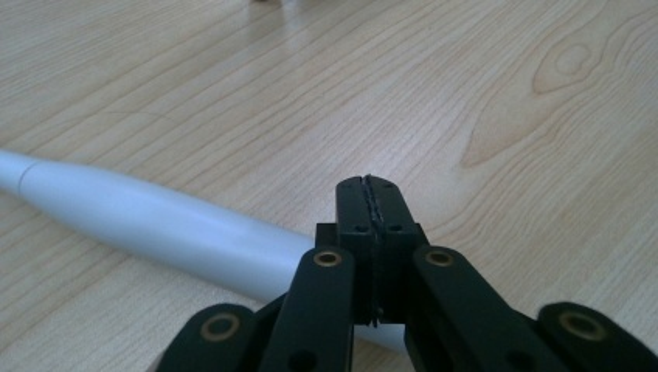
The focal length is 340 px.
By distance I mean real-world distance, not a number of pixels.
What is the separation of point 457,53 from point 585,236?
100 mm

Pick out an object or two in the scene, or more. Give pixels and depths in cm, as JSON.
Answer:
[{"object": "handle", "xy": [146, 222], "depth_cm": 11.4}]

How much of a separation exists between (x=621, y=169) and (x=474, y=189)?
0.068 m

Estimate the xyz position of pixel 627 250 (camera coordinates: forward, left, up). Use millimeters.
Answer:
(132, -118, -25)

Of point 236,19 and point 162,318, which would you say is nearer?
point 162,318

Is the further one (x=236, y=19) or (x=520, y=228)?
(x=236, y=19)

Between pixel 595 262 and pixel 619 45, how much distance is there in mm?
120

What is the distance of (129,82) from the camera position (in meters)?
0.150

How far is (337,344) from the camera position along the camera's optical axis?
0.166ft

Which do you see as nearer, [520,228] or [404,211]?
[404,211]

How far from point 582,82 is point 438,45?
72 millimetres

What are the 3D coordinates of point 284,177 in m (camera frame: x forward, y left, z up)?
(0.137, 0.018, 0.004)

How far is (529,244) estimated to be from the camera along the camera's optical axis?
0.431ft

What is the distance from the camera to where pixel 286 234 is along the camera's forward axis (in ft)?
0.332

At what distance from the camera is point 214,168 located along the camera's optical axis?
0.137 meters

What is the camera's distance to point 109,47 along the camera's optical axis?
15.7cm

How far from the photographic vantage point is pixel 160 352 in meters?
0.112

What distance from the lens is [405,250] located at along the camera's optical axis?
7.8 centimetres
